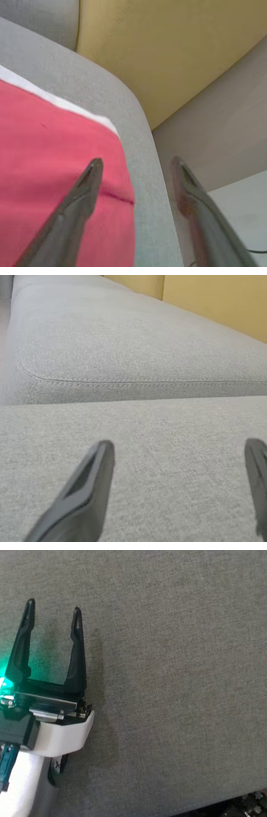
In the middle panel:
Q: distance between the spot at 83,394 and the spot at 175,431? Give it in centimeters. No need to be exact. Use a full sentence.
The estimated distance from the spot at 175,431 to the spot at 83,394 is 24 centimeters.

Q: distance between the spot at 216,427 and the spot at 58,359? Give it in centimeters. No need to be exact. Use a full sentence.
The estimated distance from the spot at 58,359 to the spot at 216,427 is 31 centimeters.

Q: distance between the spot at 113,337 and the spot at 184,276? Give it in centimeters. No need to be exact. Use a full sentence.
The estimated distance from the spot at 184,276 to the spot at 113,337 is 86 centimeters.

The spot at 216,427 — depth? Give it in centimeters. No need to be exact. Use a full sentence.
The spot at 216,427 lies at roughly 22 centimeters from the camera.

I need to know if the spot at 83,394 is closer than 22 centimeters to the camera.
no

